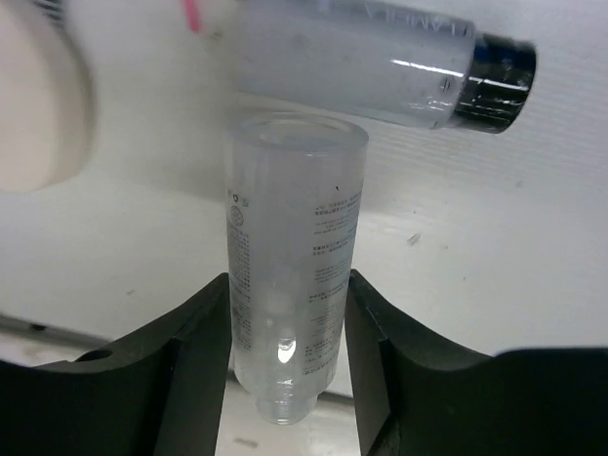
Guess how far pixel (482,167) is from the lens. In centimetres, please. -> 16 cm or so.
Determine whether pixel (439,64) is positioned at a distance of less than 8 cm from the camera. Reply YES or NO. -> NO
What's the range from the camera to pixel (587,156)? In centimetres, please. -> It's 15 cm away.
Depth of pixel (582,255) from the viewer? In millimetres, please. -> 171 mm from the camera.
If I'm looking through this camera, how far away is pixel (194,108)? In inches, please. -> 6 in or so.
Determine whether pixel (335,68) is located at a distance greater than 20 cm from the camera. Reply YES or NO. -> NO
